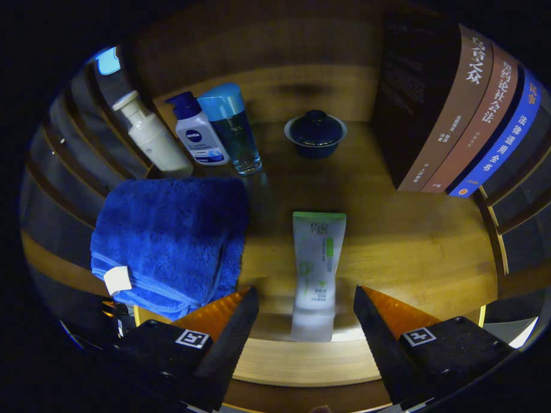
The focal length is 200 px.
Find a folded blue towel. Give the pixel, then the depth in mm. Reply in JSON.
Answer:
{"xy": [170, 237], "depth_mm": 156}

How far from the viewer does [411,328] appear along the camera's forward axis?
0.200 feet

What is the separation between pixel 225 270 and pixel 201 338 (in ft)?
0.38

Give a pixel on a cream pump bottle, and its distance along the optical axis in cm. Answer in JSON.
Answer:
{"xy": [153, 135], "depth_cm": 19.2}

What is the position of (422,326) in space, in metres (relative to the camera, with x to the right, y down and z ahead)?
(0.071, 0.071, 0.059)

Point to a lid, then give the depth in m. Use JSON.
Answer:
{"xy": [315, 132], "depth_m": 0.209}

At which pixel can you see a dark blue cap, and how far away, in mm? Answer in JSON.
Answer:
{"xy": [186, 107], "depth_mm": 179}

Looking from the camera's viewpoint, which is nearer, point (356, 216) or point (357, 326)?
point (357, 326)

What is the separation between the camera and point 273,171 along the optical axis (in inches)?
10.15

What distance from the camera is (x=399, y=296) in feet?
0.49

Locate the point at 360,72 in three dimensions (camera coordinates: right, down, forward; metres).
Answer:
(0.106, -0.222, 0.194)

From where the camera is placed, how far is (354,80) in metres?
0.21

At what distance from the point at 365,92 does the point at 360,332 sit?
1.179 feet

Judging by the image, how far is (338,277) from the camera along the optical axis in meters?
0.17

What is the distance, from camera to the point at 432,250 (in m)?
0.16

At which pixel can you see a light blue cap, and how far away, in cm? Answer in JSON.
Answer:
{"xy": [223, 102], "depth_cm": 14.6}

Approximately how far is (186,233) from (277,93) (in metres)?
0.25

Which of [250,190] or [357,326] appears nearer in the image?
[357,326]

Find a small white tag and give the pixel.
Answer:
[117,280]

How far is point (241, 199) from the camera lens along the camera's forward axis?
0.686 feet

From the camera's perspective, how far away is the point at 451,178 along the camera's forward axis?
6.37 inches

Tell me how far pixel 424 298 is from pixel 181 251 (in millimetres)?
242

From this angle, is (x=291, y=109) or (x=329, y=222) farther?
(x=291, y=109)
